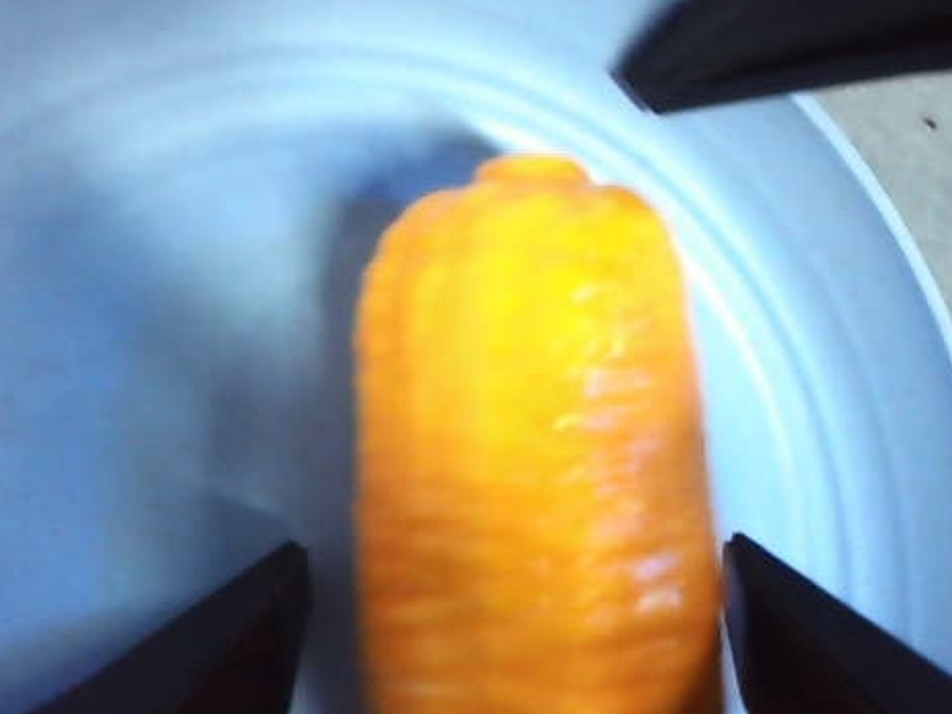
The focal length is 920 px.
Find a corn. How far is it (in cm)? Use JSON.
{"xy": [537, 504], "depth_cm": 10.2}
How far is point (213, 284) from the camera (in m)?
0.136
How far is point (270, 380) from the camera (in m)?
0.138
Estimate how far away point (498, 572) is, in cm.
10.1
